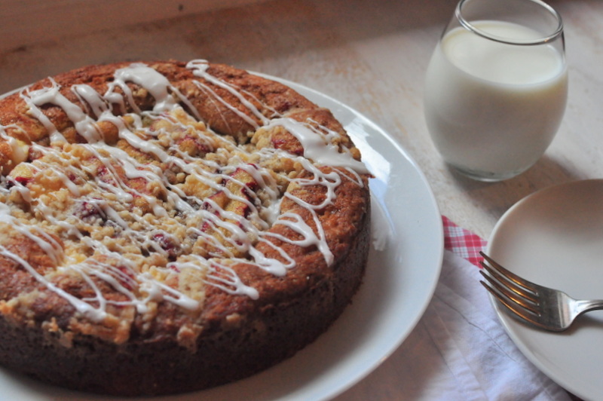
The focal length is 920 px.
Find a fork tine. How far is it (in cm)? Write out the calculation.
Position in the image: (510, 274)
Opposite edges: (479, 253), (536, 290)
Size in pixels = sqrt((536 - 479)**2 + (290 - 253)**2) = 68 px
Physical size ~ 3.9 cm
Distance = focal length * physical size / size in pixels = 920 * 3.9 / 68 = 52.8 cm
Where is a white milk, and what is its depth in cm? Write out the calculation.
Position in the image: (494, 99)
Opposite edges: (486, 172), (503, 22)
Size in pixels = sqrt((503 - 486)**2 + (172 - 22)**2) = 151 px
Physical size ~ 9.8 cm
Distance = focal length * physical size / size in pixels = 920 * 9.8 / 151 = 59.7 cm
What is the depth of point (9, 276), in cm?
46.5
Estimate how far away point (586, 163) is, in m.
0.68
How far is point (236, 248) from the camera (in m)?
0.49
